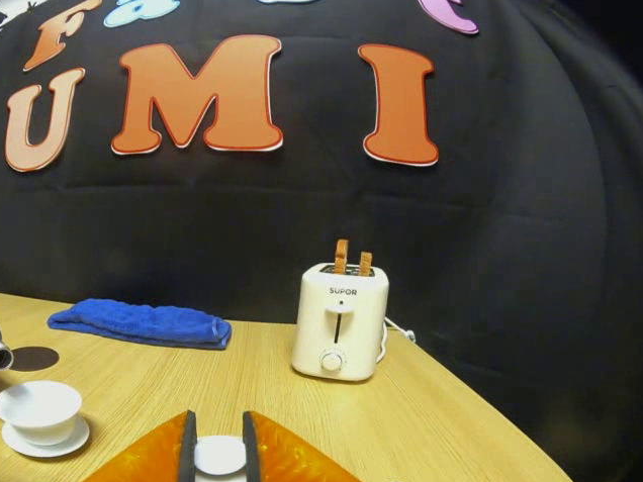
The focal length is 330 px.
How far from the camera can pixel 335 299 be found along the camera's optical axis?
391mm

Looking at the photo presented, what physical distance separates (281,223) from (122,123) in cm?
39.8

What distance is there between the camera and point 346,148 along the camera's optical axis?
1.831ft

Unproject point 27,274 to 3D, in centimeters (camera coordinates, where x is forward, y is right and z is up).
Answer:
(51.6, -67.1, -7.3)

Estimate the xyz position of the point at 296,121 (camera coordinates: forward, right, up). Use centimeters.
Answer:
(54.5, -3.0, 24.1)

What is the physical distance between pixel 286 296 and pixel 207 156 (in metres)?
0.333

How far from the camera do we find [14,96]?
18.89 inches

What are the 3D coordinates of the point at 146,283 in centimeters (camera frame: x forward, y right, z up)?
(56.6, -34.5, -9.4)

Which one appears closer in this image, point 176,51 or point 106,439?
point 106,439

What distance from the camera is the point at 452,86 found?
55.7cm

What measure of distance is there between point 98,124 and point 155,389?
0.596 m

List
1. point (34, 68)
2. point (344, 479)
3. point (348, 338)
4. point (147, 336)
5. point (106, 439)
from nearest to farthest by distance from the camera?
1. point (344, 479)
2. point (106, 439)
3. point (348, 338)
4. point (147, 336)
5. point (34, 68)

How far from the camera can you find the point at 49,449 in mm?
137

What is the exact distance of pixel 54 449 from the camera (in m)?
0.140

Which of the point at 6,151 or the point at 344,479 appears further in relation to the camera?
the point at 6,151

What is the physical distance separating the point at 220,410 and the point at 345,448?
0.145 m

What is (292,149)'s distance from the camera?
1.815 feet

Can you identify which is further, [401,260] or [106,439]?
[401,260]

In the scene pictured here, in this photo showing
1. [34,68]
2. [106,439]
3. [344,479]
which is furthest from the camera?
[34,68]

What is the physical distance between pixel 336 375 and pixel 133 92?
0.689 m

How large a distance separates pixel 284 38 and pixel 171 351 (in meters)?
0.692

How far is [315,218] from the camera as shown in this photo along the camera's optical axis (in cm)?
57.9

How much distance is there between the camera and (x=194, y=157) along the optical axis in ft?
1.793
